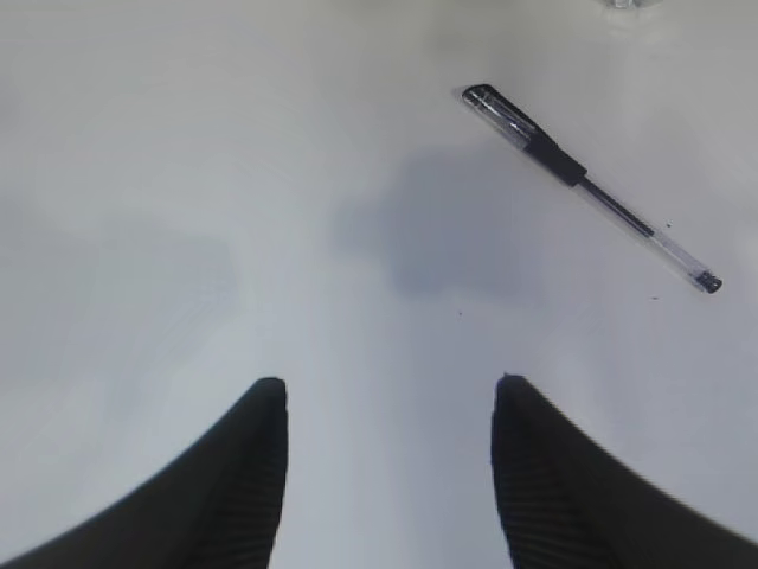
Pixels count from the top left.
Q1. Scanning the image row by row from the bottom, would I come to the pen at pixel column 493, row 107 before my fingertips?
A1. no

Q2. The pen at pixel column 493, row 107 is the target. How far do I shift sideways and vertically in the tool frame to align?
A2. right by 5.0 cm, up by 4.4 cm

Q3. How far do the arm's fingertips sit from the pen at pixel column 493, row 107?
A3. 19.4 cm

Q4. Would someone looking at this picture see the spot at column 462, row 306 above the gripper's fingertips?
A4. yes

